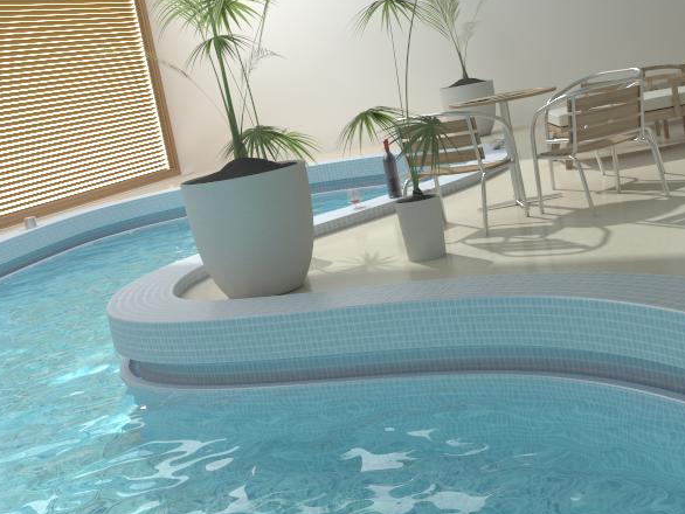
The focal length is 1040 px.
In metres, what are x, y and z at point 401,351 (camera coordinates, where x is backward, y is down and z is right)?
(-4.51, 0.41, 0.26)

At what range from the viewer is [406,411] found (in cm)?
401

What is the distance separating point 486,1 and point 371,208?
257 inches

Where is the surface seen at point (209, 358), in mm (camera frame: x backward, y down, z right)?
(-4769, 457, -601)

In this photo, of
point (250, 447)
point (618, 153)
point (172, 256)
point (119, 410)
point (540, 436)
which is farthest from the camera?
point (172, 256)

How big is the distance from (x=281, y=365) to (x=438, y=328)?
0.83 meters

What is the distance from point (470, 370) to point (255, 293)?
4.61 feet

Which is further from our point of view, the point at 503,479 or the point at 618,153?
the point at 618,153

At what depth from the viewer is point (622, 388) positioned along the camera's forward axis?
3789 millimetres

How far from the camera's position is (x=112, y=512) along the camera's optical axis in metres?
3.60

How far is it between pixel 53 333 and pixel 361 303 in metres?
3.10

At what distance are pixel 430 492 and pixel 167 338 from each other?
199 cm

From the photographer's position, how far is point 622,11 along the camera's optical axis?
40.4ft

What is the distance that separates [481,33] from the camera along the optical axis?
42.9ft

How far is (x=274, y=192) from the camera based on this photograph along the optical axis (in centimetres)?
514

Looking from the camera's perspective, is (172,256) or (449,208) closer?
(449,208)

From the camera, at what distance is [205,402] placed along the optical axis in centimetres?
466

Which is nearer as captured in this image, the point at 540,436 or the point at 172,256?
the point at 540,436

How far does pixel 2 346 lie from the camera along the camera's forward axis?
673 centimetres

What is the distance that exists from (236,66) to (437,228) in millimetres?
9668

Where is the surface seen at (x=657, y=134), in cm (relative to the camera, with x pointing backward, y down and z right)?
(-903, -108, 279)

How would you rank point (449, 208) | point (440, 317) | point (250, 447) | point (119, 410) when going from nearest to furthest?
point (250, 447) < point (440, 317) < point (119, 410) < point (449, 208)

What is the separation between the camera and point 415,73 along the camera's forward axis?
13562mm
